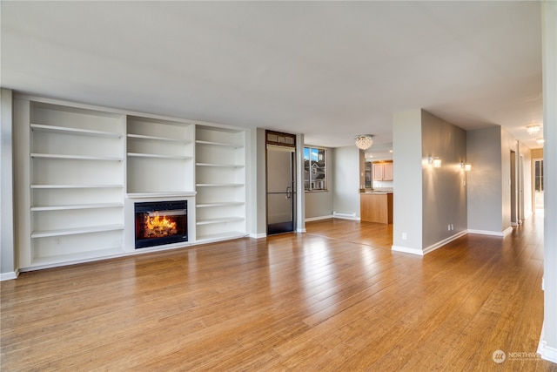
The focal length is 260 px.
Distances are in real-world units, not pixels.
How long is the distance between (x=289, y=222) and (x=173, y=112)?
3.90 meters

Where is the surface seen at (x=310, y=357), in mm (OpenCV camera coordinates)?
(232, 1255, 1901)

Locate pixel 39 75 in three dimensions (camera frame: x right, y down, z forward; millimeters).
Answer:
(-2840, -1314, 3088)

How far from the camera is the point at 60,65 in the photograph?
9.33 feet

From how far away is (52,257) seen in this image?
4.20m

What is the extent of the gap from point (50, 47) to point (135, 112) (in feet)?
7.43

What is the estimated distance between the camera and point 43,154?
3.98 m

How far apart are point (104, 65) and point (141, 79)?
443 mm

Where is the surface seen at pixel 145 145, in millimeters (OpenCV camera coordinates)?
(-2668, -805, 5223)

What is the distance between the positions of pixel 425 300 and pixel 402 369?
126 centimetres

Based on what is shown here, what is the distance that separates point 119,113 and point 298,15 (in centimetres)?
390

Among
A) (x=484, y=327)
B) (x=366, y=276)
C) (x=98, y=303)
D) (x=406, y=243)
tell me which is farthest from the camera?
(x=406, y=243)

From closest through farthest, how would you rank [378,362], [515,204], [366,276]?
1. [378,362]
2. [366,276]
3. [515,204]

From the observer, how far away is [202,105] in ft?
14.4

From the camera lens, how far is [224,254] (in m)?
4.77

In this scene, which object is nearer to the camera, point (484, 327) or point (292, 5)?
point (292, 5)

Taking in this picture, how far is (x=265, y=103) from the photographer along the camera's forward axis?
4.23 m

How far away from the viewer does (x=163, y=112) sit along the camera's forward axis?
4801mm

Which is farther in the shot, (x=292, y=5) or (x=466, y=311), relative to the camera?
(x=466, y=311)

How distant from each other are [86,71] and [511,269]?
242 inches

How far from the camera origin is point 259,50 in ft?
8.21

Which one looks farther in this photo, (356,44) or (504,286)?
(504,286)

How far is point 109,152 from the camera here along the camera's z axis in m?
4.74
